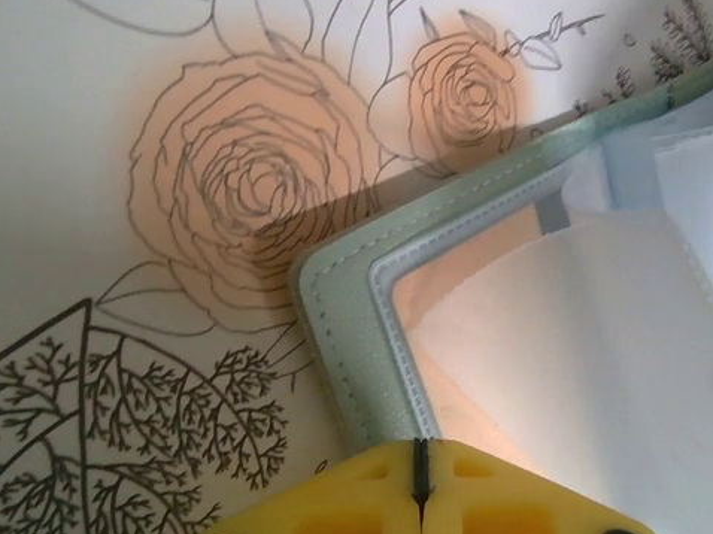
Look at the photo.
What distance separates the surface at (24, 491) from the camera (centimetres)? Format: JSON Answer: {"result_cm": 8}
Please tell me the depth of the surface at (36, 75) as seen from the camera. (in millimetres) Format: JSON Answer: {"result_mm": 73}
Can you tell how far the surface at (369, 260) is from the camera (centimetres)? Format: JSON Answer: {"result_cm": 9}
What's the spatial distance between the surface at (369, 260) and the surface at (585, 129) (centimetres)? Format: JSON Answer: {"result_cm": 6}
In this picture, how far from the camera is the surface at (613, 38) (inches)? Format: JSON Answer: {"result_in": 5}
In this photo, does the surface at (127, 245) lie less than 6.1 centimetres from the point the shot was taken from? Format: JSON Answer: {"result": false}
